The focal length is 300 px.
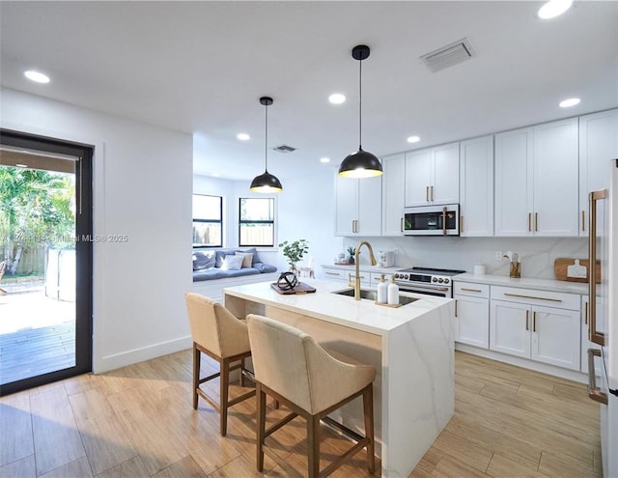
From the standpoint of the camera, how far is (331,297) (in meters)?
2.29

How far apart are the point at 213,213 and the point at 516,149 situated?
5738 mm

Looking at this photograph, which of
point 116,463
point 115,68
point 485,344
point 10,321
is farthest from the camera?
point 485,344

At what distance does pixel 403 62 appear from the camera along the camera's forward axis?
2125mm

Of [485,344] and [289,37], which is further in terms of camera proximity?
[485,344]

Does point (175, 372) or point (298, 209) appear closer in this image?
point (175, 372)

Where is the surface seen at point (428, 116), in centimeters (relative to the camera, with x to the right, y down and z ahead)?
(121, -125, 306)

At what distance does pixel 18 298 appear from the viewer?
277cm

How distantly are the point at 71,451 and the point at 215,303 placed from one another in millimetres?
1290

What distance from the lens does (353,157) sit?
2.09 m

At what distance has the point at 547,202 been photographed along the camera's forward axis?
318 centimetres

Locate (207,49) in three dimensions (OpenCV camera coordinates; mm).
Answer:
(-676, -1256, 1995)

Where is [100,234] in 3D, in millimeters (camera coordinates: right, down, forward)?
(-2088, -48, 3016)

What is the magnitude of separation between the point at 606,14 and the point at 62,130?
410cm

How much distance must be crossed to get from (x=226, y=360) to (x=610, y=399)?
2.06m

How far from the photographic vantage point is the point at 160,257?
3461 millimetres

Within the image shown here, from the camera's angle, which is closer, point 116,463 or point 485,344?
point 116,463

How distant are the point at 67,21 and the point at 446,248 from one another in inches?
172

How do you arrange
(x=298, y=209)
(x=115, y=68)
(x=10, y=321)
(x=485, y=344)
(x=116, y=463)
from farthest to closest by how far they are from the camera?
(x=298, y=209)
(x=485, y=344)
(x=10, y=321)
(x=115, y=68)
(x=116, y=463)

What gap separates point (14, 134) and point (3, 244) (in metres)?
0.96

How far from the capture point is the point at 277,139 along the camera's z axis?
3867 mm

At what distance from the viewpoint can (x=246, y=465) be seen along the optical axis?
5.94 feet

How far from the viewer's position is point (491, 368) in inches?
124
